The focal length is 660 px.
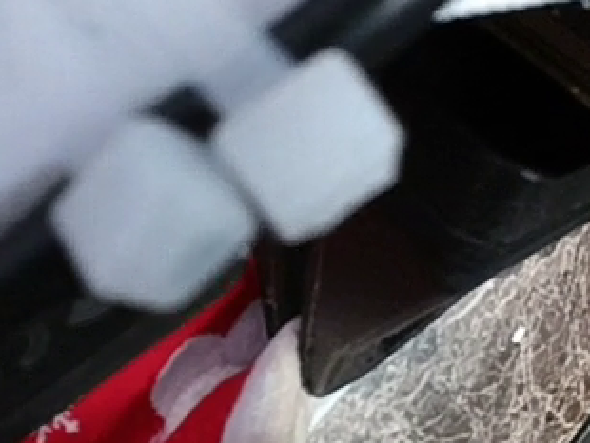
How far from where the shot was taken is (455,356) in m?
0.165

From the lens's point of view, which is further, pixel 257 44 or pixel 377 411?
pixel 377 411

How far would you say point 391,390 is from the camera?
0.156 meters

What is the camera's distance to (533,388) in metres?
0.175

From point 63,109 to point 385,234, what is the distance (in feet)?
0.148

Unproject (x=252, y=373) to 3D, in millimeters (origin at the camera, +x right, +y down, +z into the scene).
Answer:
(-8, 28, 118)

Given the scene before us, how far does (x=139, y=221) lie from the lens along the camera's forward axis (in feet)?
0.082

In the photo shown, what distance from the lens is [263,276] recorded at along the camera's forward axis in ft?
0.387

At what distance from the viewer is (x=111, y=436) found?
0.404ft

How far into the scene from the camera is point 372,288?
0.260 feet

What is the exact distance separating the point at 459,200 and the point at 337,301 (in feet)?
0.116

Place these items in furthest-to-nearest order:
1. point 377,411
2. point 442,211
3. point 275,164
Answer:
1. point 377,411
2. point 442,211
3. point 275,164

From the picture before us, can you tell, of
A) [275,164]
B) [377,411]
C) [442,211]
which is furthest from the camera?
[377,411]

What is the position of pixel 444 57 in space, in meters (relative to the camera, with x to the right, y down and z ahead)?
(0.015, -0.016, 0.063)

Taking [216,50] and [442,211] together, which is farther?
[442,211]

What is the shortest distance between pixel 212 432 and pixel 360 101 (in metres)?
0.104

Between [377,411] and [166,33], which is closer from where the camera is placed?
[166,33]

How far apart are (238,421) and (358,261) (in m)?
0.050

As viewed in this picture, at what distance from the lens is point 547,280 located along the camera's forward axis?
181mm

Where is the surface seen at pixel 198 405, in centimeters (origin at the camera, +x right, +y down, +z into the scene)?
(-1.8, 3.6, 12.4)

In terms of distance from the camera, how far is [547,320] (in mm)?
180
